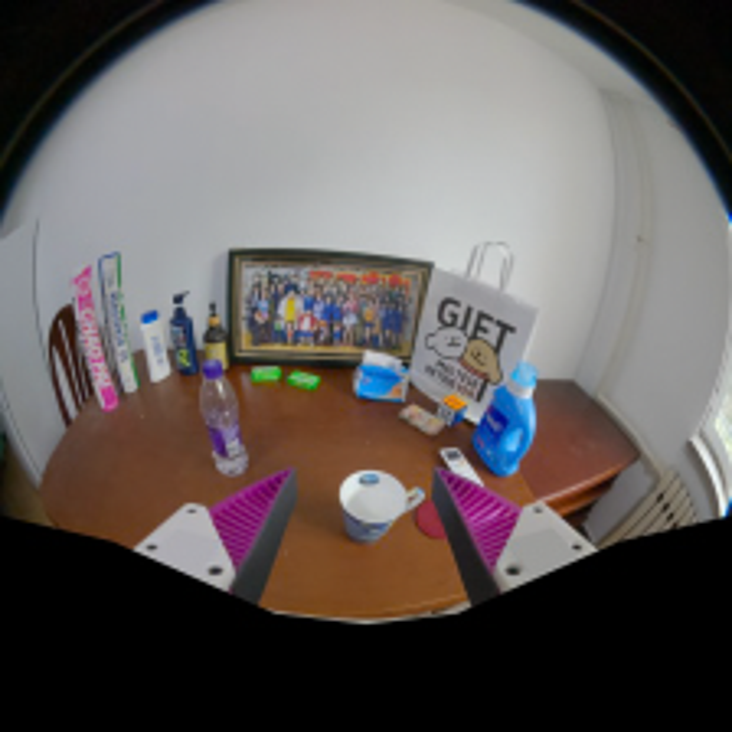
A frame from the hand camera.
(1) what is distance of the spot at <531, 165> to the camera
Options: 69.5 centimetres | 9.5 centimetres | 18.5 centimetres | 35.9 centimetres
Solution: 69.5 centimetres
(2) From where this photo was taken, how far away is the spot at <223, 563>?
Options: 10.2 centimetres | 6.0 centimetres
Solution: 6.0 centimetres
(3) How much more remote from the camera is the spot at <566, 331> than the spot at <302, 230>?
Options: 16.9 centimetres | 120.3 centimetres | 32.5 centimetres | 62.6 centimetres
Solution: 32.5 centimetres
